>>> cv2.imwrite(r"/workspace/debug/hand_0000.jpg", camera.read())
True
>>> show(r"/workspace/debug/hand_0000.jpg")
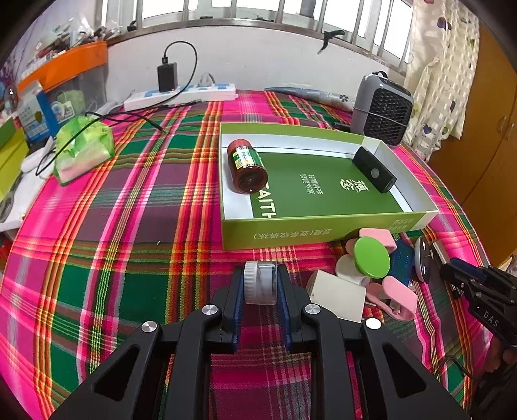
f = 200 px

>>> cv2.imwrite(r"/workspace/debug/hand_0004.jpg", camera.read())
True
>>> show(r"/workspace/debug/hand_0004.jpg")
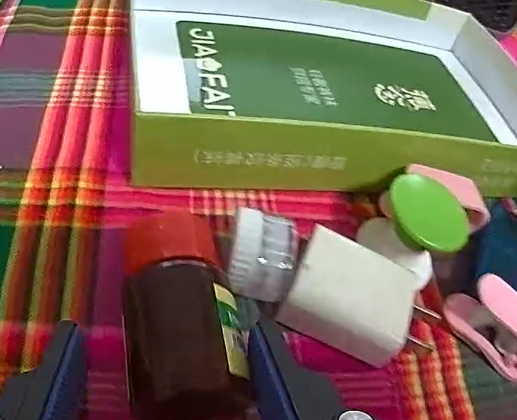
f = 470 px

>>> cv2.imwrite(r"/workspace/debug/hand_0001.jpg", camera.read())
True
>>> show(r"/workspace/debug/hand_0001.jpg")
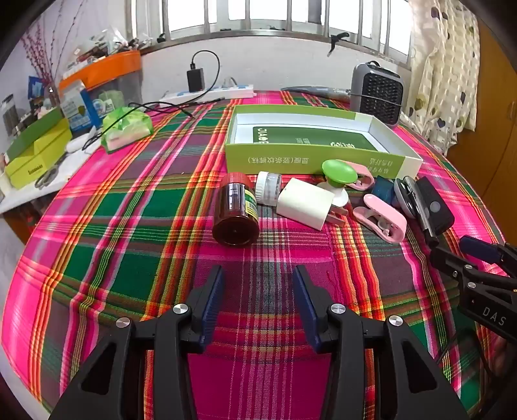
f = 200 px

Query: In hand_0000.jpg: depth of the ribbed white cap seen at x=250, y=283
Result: 10.2 cm
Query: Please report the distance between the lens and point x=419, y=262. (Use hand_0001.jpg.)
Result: 12.5 cm
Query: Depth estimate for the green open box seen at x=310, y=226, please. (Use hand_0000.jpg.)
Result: 13.5 cm
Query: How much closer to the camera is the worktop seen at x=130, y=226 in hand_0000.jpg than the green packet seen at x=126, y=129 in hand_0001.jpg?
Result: 10.2 cm
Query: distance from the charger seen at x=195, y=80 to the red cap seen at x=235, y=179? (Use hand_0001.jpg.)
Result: 44.3 cm
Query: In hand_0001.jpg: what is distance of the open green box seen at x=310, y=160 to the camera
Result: 18.5 cm
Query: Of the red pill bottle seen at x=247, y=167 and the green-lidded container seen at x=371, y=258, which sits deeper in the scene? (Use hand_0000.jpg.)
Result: the red pill bottle
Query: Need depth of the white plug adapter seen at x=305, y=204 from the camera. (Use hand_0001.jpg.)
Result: 14.4 cm
